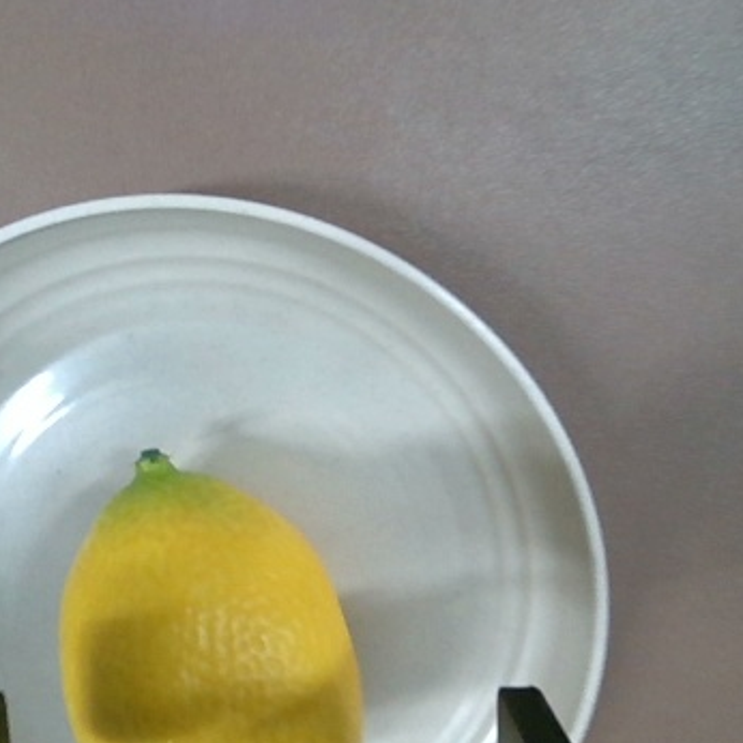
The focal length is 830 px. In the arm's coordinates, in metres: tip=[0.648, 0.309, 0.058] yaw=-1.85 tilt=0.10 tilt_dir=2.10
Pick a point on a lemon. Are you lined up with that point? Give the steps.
Lemon: pixel (211, 683)
Spot straight below the gripper: (255, 700)
Error right in the image ≈ -0.008 m
Error up in the image ≈ 0.006 m
Image right, in the arm's axes = (cos(yaw), sin(yaw)) = (cos(-1.85), sin(-1.85)) = (-0.276, -0.961)
Image up, in the arm's axes = (-sin(yaw), cos(yaw)) = (0.961, -0.276)
Move = error right * image right + error up * image up = -0.008 * (-0.276, -0.961) + 0.006 * (0.961, -0.276) = (0.008, 0.006) m
Target = tip + move = (0.648, 0.309) + (0.008, 0.006) = (0.656, 0.315) m
Length of the move = sqrt(0.008^2 + 0.006^2) = 0.010 m
Lined up (within 0.02 m)? 0.010 < 0.02, so yes
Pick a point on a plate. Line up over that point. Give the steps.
Plate: pixel (235, 336)
Spot straight below the gripper: (255, 700)
Error right in the image ≈ -0.010 m
Error up in the image ≈ 0.067 m
Image right, in the arm's axes = (cos(yaw), sin(yaw)) = (cos(-1.85), sin(-1.85)) = (-0.276, -0.961)
Image up, in the arm's axes = (-sin(yaw), cos(yaw)) = (0.961, -0.276)
Move = error right * image right + error up * image up = -0.010 * (-0.276, -0.961) + 0.067 * (0.961, -0.276) = (0.067, -0.009) m
Target = tip + move = (0.648, 0.309) + (0.067, -0.009) = (0.715, 0.300) m
Length of the move = sqrt(0.067^2 + (-0.009)^2) = 0.068 m
Lined up before moving (within 0.02 m)? 0.068 >= 0.02, so no
